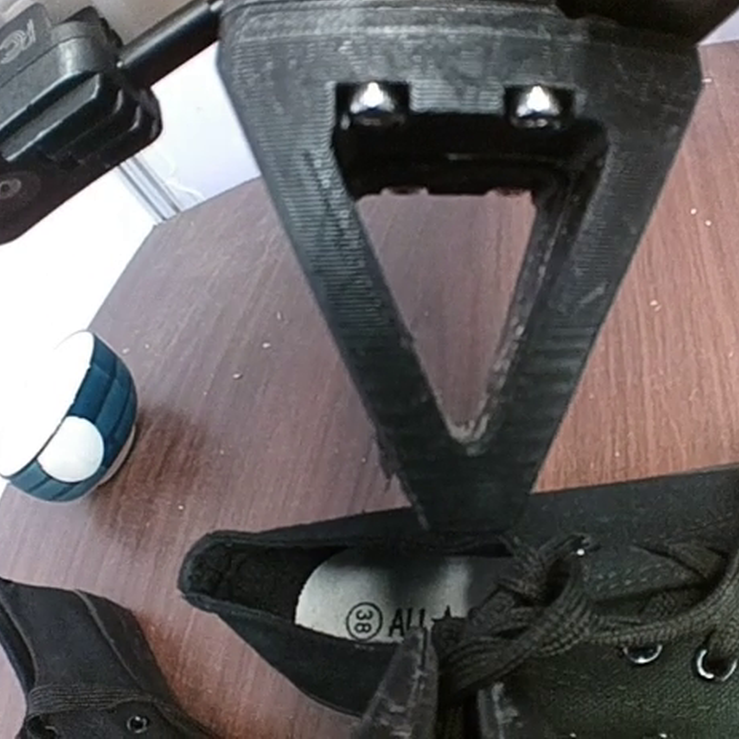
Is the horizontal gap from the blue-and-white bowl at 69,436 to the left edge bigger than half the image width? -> no
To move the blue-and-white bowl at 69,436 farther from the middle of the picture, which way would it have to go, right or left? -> left
